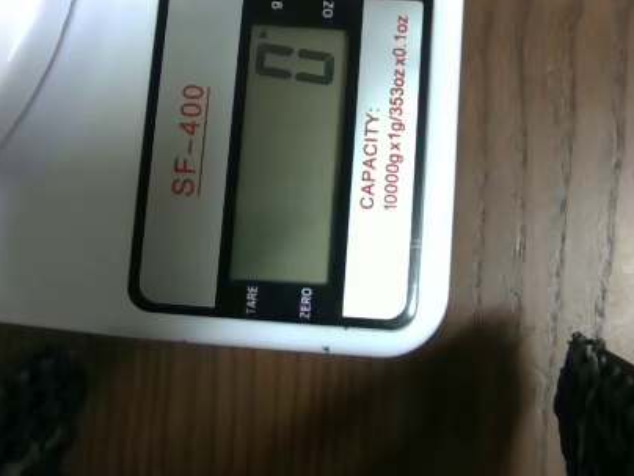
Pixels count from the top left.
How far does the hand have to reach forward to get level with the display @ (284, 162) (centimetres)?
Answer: 2.4
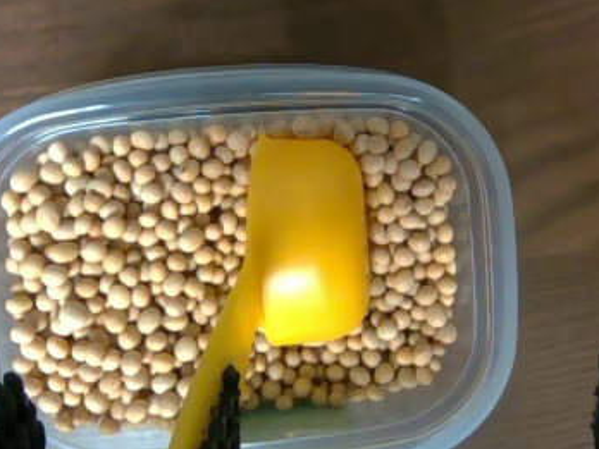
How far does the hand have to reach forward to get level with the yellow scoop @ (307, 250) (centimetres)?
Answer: 6.4
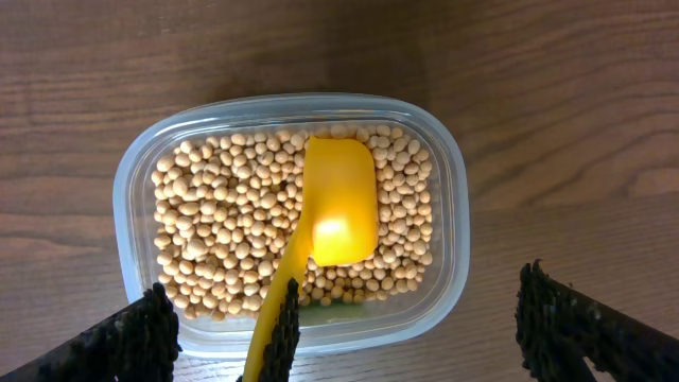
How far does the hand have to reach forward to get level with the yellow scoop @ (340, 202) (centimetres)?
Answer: 6.3
